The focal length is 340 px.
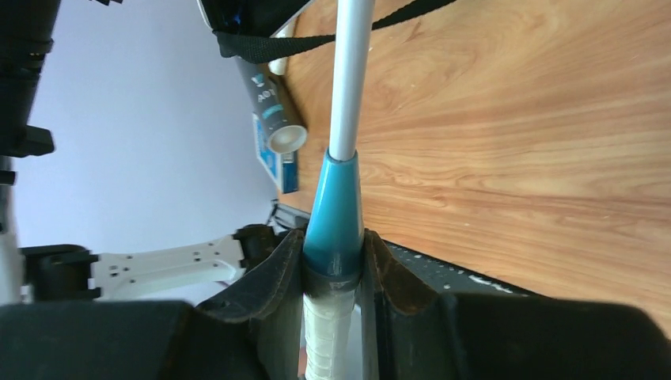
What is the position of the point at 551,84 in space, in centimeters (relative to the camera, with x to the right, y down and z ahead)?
(12.5, -5.9, 19.1)

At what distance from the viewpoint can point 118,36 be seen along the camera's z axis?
0.742 m

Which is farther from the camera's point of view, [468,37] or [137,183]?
[137,183]

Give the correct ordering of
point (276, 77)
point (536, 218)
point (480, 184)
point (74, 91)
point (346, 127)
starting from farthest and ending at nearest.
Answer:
1. point (74, 91)
2. point (276, 77)
3. point (480, 184)
4. point (536, 218)
5. point (346, 127)

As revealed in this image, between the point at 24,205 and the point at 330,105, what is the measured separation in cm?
69.9

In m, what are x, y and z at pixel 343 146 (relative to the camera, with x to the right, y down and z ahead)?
(0.003, -0.011, 0.088)

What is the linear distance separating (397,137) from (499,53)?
0.134 metres

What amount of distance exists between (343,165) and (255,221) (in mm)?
829

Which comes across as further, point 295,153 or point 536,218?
point 295,153

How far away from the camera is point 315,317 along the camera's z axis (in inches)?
5.06

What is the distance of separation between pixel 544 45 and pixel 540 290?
0.155 m

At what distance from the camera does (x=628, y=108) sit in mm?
161

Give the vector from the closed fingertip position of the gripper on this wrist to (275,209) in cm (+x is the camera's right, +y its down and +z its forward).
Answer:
(-14.0, 3.7, 72.8)

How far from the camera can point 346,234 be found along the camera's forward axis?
10.7 cm

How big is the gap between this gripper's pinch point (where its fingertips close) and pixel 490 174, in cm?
15.5

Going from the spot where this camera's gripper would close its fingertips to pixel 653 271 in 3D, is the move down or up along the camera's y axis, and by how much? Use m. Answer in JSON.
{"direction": "down", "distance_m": 0.023}

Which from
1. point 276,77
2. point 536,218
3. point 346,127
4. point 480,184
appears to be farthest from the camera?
point 276,77

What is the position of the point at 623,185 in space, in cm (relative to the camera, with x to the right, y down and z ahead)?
(14.7, -0.1, 17.0)

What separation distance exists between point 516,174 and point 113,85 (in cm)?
82.9

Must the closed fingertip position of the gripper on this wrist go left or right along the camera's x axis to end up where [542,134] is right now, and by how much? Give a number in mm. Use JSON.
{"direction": "right", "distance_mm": 132}

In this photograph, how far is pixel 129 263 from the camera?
0.453m

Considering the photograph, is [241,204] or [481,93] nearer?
[481,93]

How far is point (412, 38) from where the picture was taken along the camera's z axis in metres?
0.287

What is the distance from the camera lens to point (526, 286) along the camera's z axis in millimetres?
236

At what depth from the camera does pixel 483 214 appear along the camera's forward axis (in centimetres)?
25.8

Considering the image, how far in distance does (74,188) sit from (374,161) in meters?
0.700

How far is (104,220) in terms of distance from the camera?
75.8 cm
